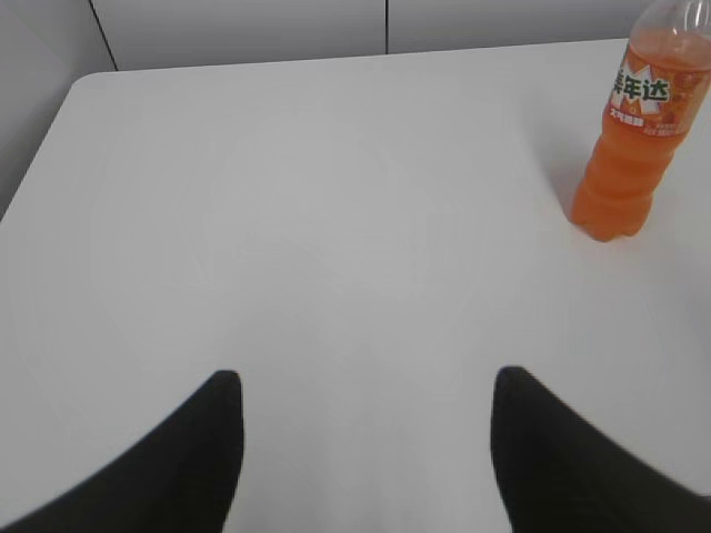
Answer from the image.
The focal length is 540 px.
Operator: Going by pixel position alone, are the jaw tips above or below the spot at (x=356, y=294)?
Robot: below
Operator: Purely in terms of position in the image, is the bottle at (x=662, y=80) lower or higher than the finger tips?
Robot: higher
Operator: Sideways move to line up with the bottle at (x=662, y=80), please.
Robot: right: 202 mm
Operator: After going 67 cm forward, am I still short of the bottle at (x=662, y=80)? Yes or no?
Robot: no
